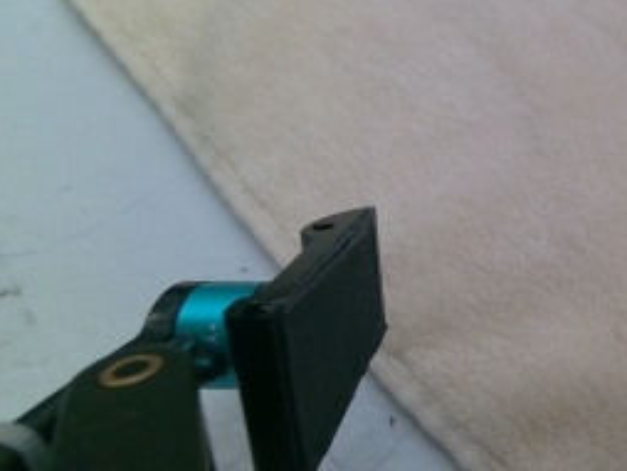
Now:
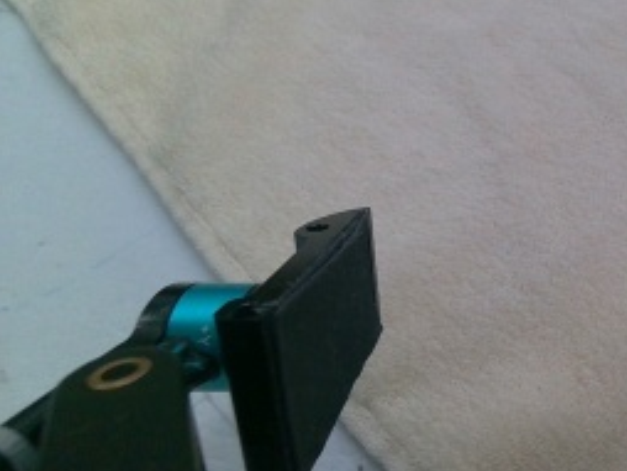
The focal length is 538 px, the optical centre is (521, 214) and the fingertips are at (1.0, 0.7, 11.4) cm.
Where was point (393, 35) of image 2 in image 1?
out of view
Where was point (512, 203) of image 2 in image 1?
[547, 157]
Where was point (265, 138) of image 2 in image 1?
[292, 87]
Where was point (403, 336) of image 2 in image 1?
[436, 288]
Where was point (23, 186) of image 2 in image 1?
[47, 130]
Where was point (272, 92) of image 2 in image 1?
[298, 40]
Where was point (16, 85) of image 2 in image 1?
[38, 31]
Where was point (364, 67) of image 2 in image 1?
[392, 18]
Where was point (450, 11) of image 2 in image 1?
out of view
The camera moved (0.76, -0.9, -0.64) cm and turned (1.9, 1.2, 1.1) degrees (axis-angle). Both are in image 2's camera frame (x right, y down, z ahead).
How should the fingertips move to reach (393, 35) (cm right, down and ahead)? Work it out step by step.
In image 1: out of view, so can't triangulate
Depth: about 22.7 cm
Right of the camera = (x - centre x) * depth / focal length = (393 - 521) * 22.7 / 538 = -5.4 cm
Down from the camera = (y - centre y) * depth / focal length = (35 - 214) * 22.7 / 538 = -7.6 cm
From the fingertips = (right, down, depth) - fingertips = (-5.4, -7.6, 22.7) - (1.0, 0.7, 11.4) = (-6.4, -8.3, 11.3) cm
Between the fingers? no
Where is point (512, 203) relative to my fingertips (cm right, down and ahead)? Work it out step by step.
In image 1: (547, 157)
Lens distortion: small
Without the rotation = (547, 157) rotated by (-1.9, -1.2, -1.1) degrees = (535, 175)
Shift in y = 175 - 203 = -28 px
Pixels from centre = 175 - 214 = -39 px
Depth = (focal length * move down - pixels from centre * move ahead) / shift = (538 * (-0.9) - (-39) * (-0.64)) / (-28) = (-484.2 - 24.96) / (-28) = -509.16 / (-28) = 18.2 cm
Right of the camera = (x - centre x) * depth / focal length = (512 - 521) * 18.2 / 538 = -0.3 cm
Down from the camera = (y - centre y) * depth / focal length = (203 - 214) * 18.2 / 538 = -0.4 cm
From the fingertips = (right, down, depth) - fingertips = (-0.3, -0.4, 18.2) - (1.0, 0.7, 11.4) = (-1.3, -1.1, 6.8) cm
Between the fingers? no
